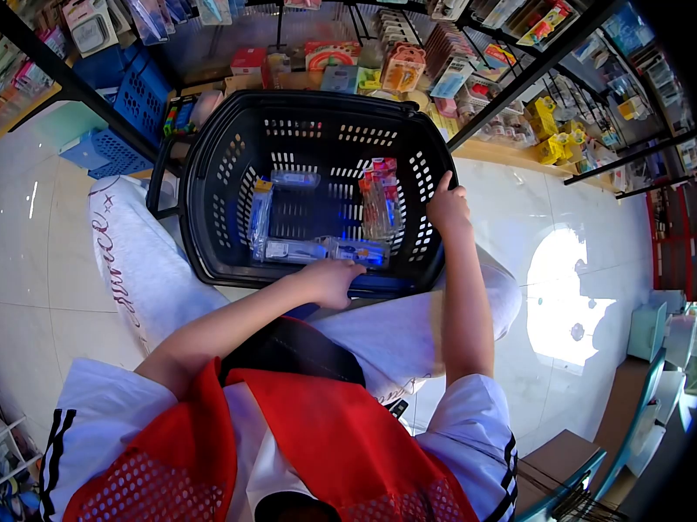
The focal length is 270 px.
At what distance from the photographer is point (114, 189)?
10.81 inches

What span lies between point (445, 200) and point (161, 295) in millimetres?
455

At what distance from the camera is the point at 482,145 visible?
0.809 m

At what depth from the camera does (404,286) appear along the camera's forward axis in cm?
44.4

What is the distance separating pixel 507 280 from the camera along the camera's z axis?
38.6cm

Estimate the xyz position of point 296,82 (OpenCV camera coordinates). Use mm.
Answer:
(-143, -558, 693)

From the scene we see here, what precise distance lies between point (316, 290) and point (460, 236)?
21.4 centimetres

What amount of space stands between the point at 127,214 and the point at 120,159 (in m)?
0.420

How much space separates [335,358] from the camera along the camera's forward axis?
1.167ft

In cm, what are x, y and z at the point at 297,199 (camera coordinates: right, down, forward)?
(-14.4, -17.8, 75.1)

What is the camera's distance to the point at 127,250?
28.7 cm

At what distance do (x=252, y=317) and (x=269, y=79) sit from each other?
72.5 cm

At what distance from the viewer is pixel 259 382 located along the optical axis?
0.684 ft

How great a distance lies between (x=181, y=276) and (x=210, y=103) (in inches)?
19.81

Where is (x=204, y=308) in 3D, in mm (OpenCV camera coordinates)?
(-228, 78, 381)

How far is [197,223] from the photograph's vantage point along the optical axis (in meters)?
0.396

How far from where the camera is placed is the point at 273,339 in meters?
0.335
